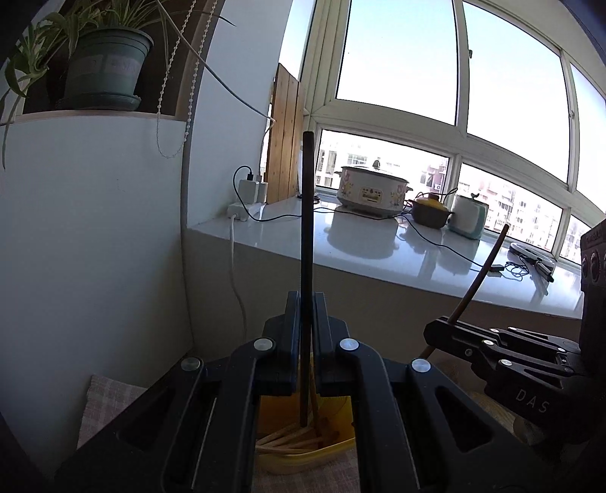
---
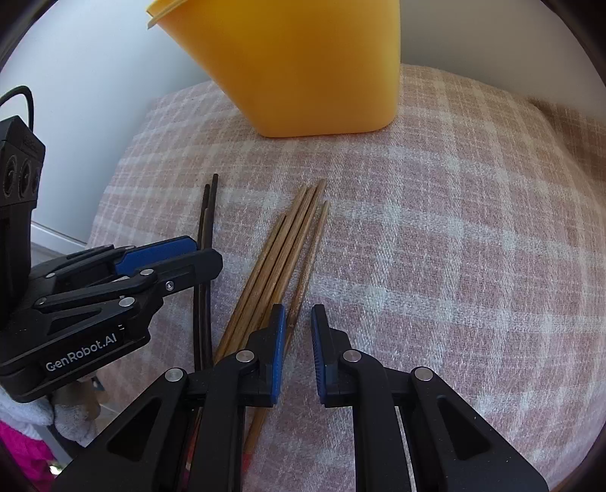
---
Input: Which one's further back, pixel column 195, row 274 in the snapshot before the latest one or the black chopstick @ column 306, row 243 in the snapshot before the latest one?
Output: pixel column 195, row 274 in the snapshot before the latest one
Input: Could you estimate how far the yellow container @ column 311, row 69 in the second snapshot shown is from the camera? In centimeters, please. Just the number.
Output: 9.5
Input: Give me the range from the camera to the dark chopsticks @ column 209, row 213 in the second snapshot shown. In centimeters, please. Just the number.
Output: 16.2
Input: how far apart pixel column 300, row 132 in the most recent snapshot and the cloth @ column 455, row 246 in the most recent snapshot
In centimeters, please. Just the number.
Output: 12.9
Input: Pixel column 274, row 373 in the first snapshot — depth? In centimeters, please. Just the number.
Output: 6.9
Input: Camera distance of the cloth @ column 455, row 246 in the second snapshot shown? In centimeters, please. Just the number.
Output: 10.8
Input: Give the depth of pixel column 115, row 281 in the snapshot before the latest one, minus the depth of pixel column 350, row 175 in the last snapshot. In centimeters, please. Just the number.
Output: 12.5
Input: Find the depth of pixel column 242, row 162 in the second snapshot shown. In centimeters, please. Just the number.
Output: 17.1
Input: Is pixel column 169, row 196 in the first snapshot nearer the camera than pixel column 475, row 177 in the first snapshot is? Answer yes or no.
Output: yes
